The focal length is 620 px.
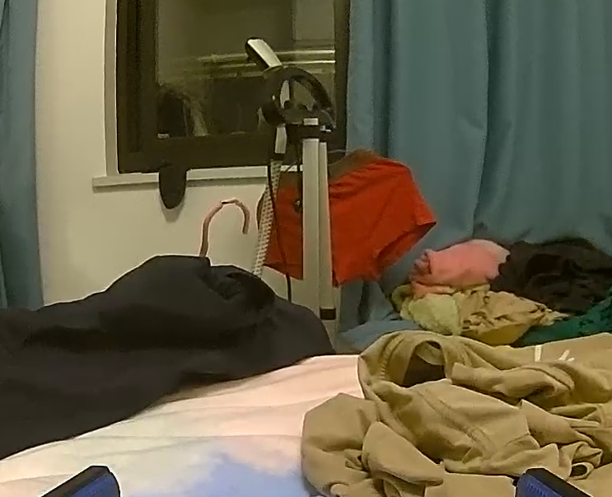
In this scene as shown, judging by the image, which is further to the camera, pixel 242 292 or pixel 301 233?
pixel 301 233

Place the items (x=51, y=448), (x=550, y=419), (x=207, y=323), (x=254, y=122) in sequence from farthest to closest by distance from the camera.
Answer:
(x=254, y=122)
(x=207, y=323)
(x=51, y=448)
(x=550, y=419)

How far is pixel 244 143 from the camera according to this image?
5.951ft

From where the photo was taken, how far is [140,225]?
5.913ft

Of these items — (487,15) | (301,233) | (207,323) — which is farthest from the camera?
(487,15)

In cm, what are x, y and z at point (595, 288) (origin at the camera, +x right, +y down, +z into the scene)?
(68.1, 8.1, 133.5)

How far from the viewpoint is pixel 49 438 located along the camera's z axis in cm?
49.9

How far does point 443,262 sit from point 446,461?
1063 mm

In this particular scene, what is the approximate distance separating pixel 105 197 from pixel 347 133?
0.75 m

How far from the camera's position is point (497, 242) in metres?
1.59

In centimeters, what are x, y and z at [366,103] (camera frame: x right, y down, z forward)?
(15.5, -38.4, 158.3)

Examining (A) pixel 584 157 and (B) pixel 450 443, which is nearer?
(B) pixel 450 443

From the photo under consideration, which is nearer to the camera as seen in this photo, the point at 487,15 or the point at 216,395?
the point at 216,395

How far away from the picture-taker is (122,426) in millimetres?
534

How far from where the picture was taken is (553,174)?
161.7cm

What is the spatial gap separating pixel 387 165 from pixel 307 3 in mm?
799

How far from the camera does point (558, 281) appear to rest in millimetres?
1368

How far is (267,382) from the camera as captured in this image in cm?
64.3

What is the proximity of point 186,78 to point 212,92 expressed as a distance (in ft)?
0.32

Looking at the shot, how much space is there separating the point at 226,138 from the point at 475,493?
5.211 feet

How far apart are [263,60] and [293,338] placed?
692 millimetres

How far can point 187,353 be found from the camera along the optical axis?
1.995ft

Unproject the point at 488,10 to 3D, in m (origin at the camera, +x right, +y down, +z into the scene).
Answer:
(0.506, -0.685, 1.593)
